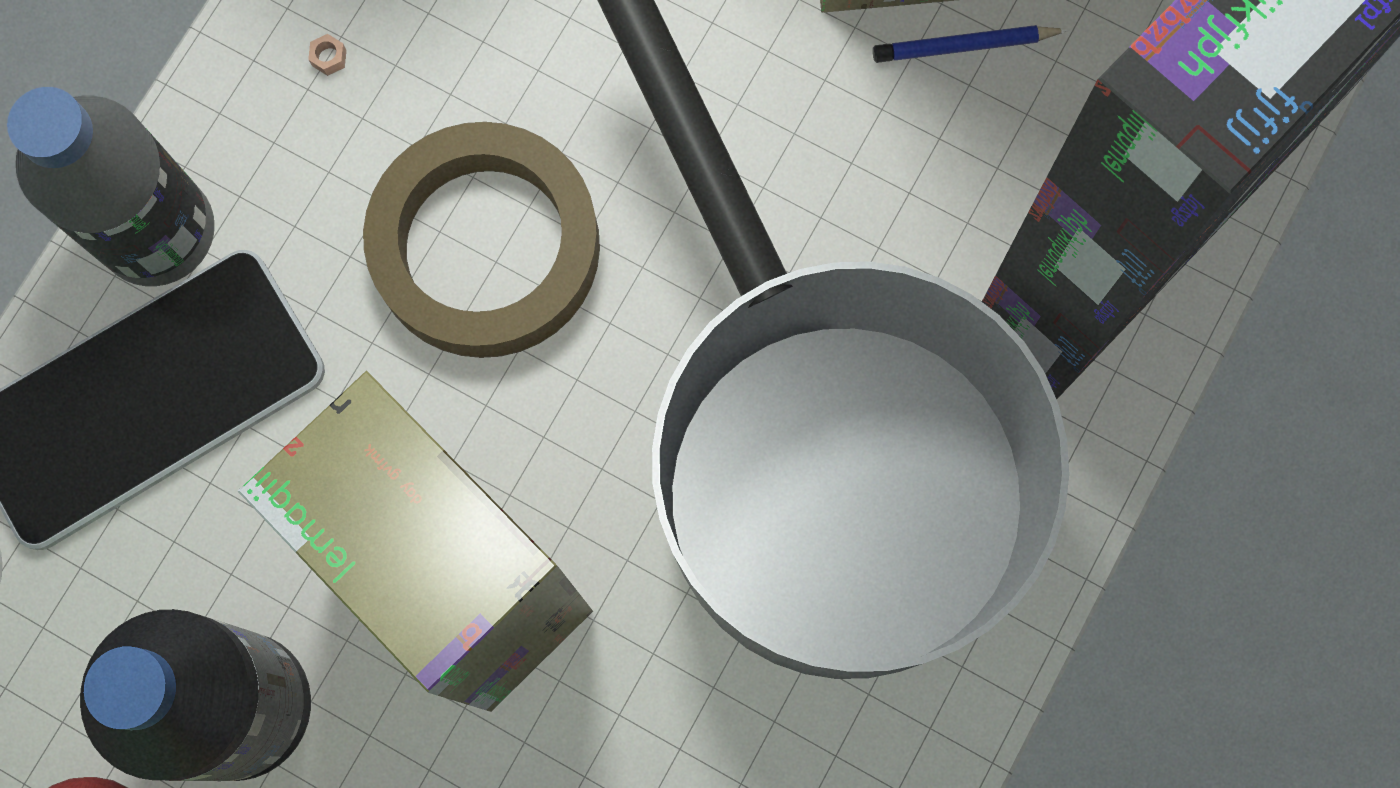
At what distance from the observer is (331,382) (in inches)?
32.96

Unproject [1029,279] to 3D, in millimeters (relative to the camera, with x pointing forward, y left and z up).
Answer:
(719, -133, 46)

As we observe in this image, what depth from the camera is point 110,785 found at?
0.764m

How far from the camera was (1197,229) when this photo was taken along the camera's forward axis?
566 millimetres

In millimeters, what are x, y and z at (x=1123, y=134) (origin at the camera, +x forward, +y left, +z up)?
(555, -131, 80)

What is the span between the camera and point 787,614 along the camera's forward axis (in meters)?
0.807

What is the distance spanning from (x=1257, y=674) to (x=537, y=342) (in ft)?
3.494

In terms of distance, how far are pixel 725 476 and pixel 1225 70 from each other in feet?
1.134

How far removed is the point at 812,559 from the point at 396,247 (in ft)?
0.784

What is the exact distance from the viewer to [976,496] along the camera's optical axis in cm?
81.7

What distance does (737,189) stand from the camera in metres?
0.749

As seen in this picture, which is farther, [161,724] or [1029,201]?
[1029,201]

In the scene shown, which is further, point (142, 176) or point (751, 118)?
point (751, 118)

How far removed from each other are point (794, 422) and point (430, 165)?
8.17 inches

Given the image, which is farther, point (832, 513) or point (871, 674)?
point (832, 513)

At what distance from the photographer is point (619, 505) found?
823mm

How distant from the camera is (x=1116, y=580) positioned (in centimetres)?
169.1
